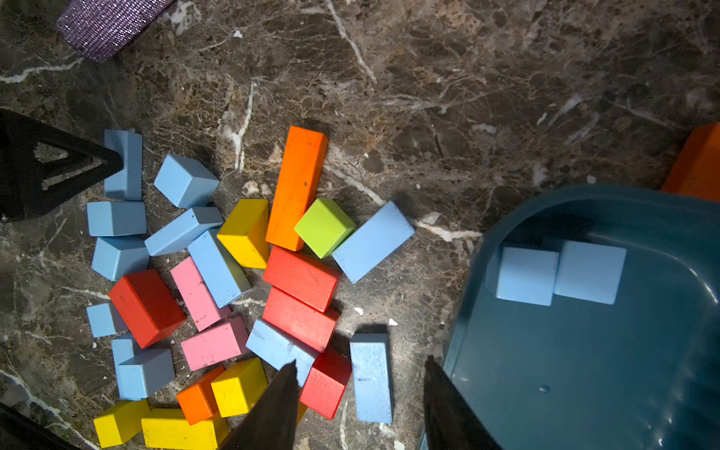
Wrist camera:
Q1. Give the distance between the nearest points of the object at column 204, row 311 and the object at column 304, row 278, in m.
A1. approx. 0.055 metres

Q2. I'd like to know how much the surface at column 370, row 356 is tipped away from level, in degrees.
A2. approx. 1°

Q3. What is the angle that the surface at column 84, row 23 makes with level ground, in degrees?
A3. approx. 34°

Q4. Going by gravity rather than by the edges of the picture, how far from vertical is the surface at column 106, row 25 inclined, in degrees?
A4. approx. 31°

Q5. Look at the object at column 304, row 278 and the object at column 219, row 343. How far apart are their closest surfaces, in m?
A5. approx. 0.050 metres

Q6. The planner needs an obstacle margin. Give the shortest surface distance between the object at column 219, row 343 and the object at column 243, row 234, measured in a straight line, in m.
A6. approx. 0.046 metres

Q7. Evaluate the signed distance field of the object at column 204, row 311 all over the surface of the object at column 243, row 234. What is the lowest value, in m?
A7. approx. 0.039 metres

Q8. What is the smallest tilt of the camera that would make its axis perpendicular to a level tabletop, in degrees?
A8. approx. 13°

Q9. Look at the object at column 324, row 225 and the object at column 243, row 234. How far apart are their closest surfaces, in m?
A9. approx. 0.038 metres

